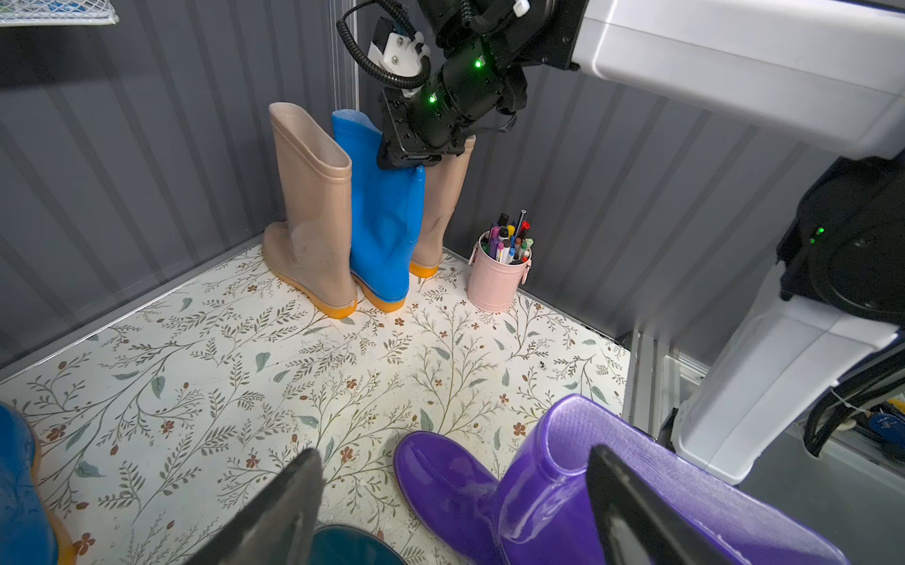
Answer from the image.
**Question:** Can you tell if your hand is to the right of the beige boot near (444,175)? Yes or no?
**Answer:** Yes

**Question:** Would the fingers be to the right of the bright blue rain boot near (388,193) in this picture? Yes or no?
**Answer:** Yes

